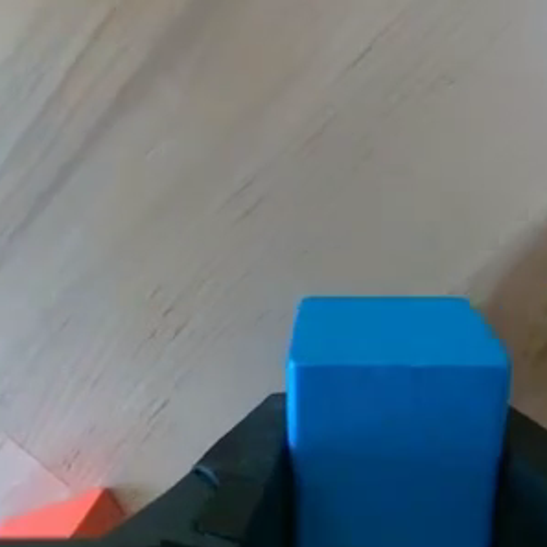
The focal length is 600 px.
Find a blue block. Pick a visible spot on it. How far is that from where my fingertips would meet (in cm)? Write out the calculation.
Where the fingertips would meet: at (382, 426), depth ~ 11.0 cm
Blue block: at (396, 437), depth ~ 7.9 cm
Ahead = object depth - fingertip depth = 7.9 - 11.0 = -3.1 cm
Right of the fingertips ~ -0.1 cm
Down from the fingertips ~ -0.4 cm
Distance = sqrt(ahead**2 + right**2 + down**2) = sqrt((-3.1)**2 + (-0.1)**2 + (-0.4)**2) = 3.1 cm
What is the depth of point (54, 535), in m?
0.126
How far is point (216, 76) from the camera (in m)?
0.104
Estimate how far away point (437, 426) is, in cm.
7.8
